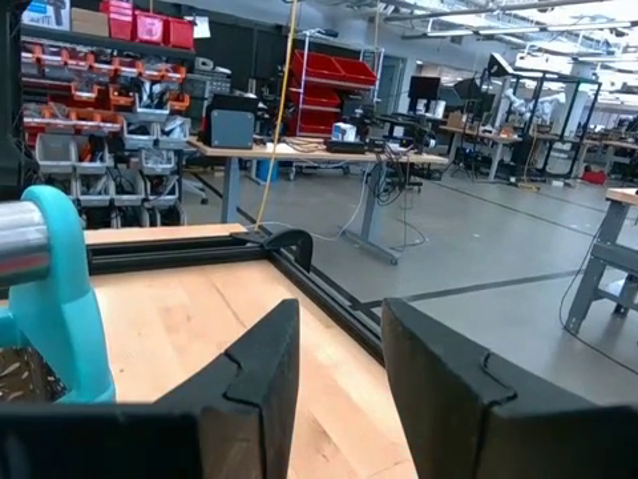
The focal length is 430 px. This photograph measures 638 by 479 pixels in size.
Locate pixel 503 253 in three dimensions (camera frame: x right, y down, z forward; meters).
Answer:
(1.534, 0.117, 3.667)

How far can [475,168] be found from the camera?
641.3 centimetres

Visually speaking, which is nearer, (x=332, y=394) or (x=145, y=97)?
(x=332, y=394)

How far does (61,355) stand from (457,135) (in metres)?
6.719

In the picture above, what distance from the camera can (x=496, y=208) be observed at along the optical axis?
5.146m

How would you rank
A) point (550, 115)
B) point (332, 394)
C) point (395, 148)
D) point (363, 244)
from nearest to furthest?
point (332, 394) → point (395, 148) → point (363, 244) → point (550, 115)

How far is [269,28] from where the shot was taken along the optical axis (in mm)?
4718

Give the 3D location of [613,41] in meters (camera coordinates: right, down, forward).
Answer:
(3.600, -2.421, 5.417)

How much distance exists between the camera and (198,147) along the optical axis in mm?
2127

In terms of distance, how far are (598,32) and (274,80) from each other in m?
4.075

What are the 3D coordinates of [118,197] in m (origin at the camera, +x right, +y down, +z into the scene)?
(-0.969, -0.203, 2.024)

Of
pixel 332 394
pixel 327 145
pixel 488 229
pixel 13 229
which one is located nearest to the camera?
pixel 13 229

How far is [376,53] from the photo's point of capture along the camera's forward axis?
17.496 ft

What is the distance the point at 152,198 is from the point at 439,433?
222.6cm

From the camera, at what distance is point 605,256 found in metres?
2.326

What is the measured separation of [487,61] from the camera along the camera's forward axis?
586.1cm

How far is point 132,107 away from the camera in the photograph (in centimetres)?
197.5

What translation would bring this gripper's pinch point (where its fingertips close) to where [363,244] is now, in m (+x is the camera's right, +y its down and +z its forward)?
(0.328, 0.016, 3.184)

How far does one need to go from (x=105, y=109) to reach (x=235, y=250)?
166.3cm

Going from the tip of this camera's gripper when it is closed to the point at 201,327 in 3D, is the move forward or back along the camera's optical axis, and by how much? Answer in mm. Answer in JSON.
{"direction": "forward", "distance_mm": 393}

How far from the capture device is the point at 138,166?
2.060 m

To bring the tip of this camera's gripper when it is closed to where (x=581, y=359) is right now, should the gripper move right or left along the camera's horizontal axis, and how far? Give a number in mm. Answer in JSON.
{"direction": "right", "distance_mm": 1313}

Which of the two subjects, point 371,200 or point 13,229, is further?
point 371,200

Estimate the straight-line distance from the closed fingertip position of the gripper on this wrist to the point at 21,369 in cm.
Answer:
14.8

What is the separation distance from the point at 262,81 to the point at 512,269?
3247 mm

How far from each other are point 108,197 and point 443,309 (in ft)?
6.266
